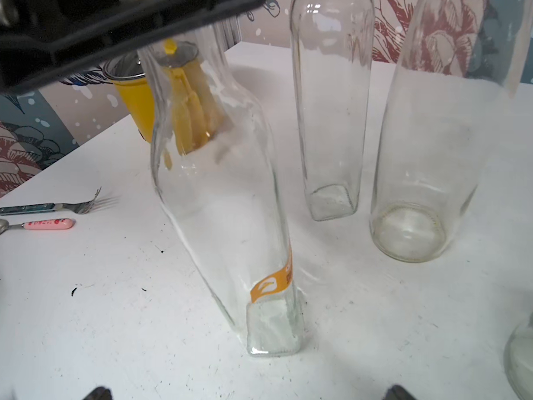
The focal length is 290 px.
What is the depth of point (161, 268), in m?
0.345
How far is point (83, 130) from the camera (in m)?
0.633
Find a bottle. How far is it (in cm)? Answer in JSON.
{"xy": [332, 4], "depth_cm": 19.5}
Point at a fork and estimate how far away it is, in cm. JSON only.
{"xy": [81, 208], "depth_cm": 44.6}
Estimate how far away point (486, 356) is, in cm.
22.2
